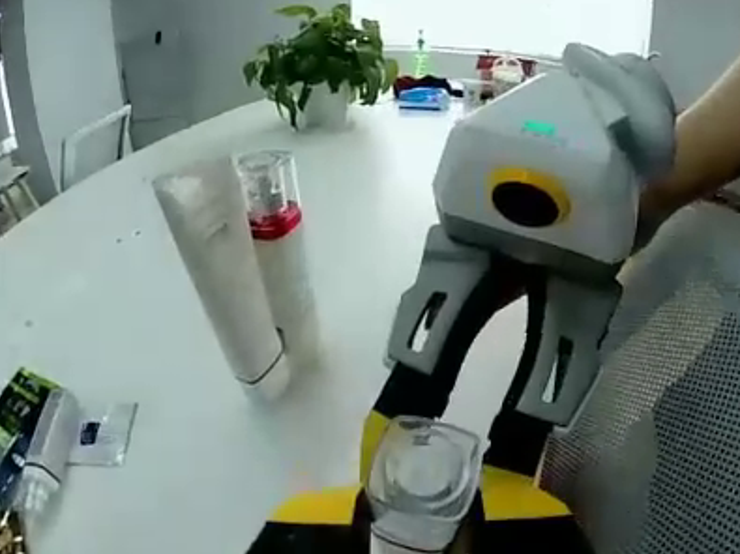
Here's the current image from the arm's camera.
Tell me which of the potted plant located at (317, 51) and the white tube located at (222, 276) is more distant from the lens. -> The potted plant
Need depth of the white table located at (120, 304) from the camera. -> ~40.3 cm
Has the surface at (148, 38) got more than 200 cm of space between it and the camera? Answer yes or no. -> Yes
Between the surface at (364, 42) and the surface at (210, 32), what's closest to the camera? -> The surface at (364, 42)
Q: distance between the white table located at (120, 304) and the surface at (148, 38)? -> ~350.1 cm
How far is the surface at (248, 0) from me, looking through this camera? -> ~223.9 cm
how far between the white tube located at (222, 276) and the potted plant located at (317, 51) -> ~80.9 cm
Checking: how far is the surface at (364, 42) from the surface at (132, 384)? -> ~90.6 cm
